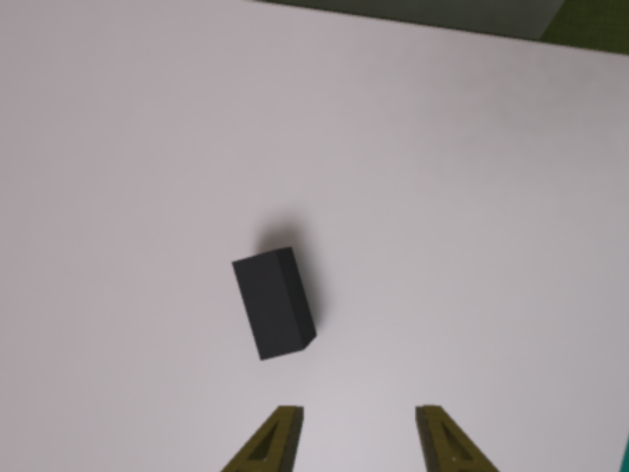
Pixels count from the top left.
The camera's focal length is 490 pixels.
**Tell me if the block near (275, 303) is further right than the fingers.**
no

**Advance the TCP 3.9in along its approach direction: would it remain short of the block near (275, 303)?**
yes

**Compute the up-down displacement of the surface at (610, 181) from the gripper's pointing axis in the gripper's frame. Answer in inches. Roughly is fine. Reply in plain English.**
You need 2in up.

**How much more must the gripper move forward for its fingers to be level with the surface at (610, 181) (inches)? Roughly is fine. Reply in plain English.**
The surface at (610, 181): 8in.

